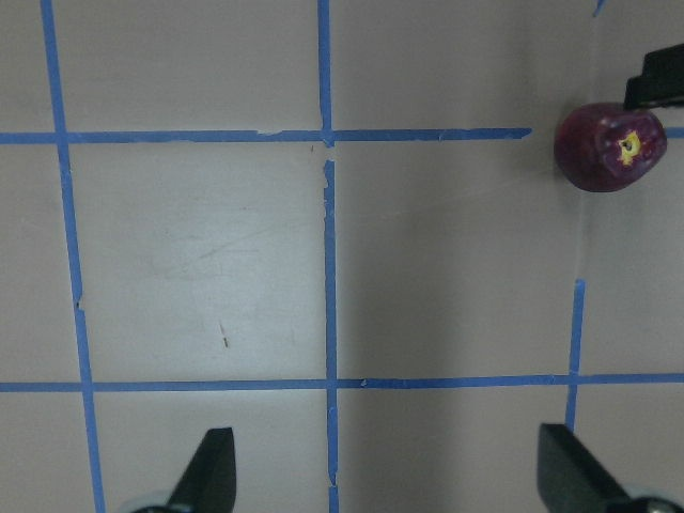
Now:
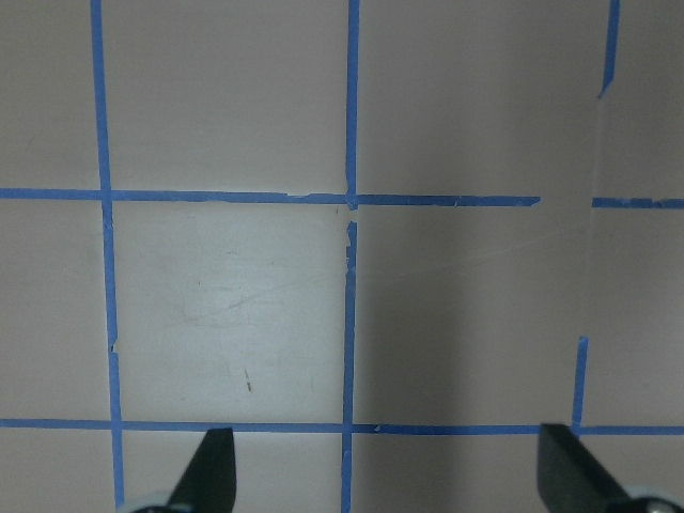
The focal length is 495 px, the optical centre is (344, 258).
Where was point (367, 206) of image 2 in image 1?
[344, 143]
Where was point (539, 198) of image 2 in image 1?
[530, 129]
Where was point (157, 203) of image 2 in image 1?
[117, 146]
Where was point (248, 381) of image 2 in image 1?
[224, 336]
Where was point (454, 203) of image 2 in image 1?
[439, 137]
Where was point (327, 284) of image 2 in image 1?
[305, 230]
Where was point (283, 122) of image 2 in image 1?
[250, 51]
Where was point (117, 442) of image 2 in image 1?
[88, 405]
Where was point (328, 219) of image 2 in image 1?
[303, 158]
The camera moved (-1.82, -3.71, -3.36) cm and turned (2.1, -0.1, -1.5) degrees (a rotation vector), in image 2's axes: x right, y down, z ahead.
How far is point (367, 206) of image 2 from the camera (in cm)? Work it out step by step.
In image 1: (344, 143)
Lens distortion: small
With the camera's turn undone = (344, 143) rotated by (-2.1, 0.1, 1.5) degrees = (348, 162)
Disparity in y = 162 − 206 = -44 px
Pixels from centre = 162 − 258 = -96 px
Depth = (focal length × move down − pixels from centre × move ahead) ÷ disparity = (495 × (-3.71) − (-96) × (-3.36)) ÷ (-44) = (-1836.45 − 322.56) ÷ (-44) = -2159.01 ÷ (-44) = 49.1 cm
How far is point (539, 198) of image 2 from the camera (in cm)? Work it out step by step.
In image 1: (530, 129)
Lens distortion: small
With the camera's turn undone = (530, 129) rotated by (-2.1, 0.1, 1.5) degrees = (532, 153)
Disparity in y = 153 − 198 = -45 px
Pixels from centre = 153 − 258 = -105 px
Depth = (focal length × move down − pixels from centre × move ahead) ÷ disparity = (495 × (-3.71) − (-105) × (-3.36)) ÷ (-45) = (-1836.45 − 352.8) ÷ (-45) = -2189.25 ÷ (-45) = 48.6 cm
